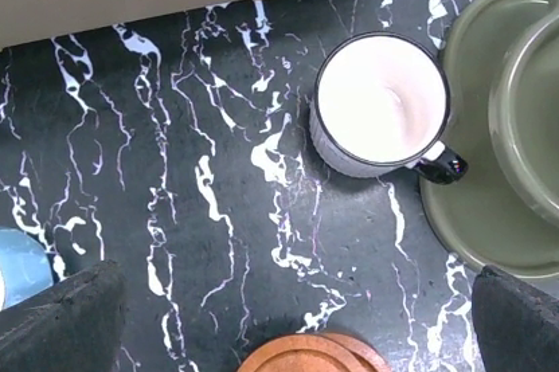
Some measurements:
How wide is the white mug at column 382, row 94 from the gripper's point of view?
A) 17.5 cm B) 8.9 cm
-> B
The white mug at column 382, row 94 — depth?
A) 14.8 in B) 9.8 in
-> A
